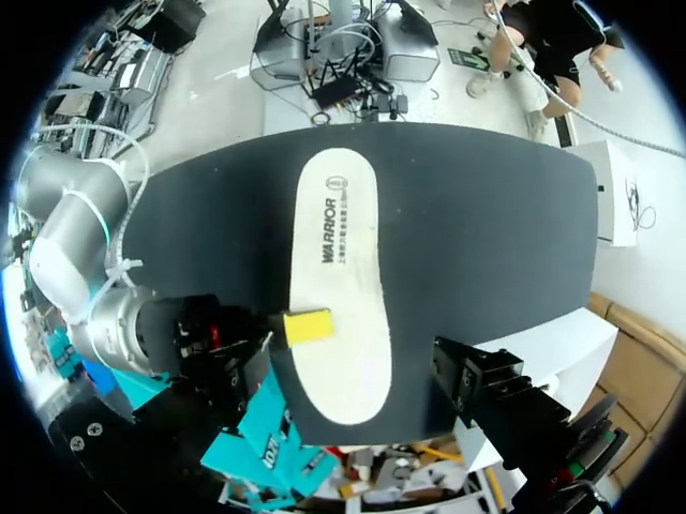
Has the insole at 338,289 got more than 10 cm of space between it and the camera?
yes
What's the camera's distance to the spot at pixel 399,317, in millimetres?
349 mm
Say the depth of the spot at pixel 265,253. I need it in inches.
13.1 in
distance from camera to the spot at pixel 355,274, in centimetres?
17.9 cm
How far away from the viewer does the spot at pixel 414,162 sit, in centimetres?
29.4 cm
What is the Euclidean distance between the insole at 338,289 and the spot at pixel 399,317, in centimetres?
20.3 cm
